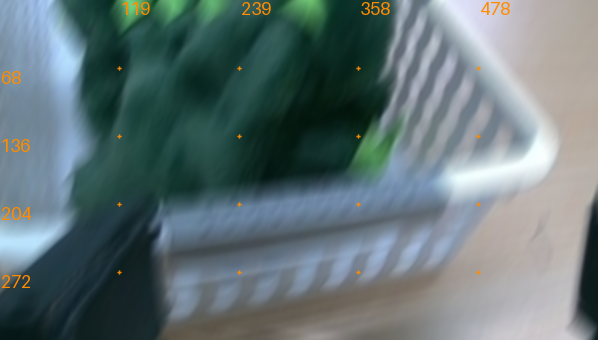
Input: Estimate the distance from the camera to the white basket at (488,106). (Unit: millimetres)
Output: 203 millimetres
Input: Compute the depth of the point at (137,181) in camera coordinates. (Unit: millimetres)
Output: 188 millimetres
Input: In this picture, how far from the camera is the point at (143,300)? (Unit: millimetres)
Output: 89 millimetres
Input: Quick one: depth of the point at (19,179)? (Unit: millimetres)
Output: 179 millimetres
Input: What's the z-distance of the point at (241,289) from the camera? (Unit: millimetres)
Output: 190 millimetres
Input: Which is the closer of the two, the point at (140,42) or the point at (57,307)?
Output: the point at (57,307)
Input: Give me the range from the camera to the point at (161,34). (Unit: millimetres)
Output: 215 millimetres
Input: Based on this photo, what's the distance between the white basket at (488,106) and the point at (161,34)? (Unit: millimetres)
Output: 125 millimetres
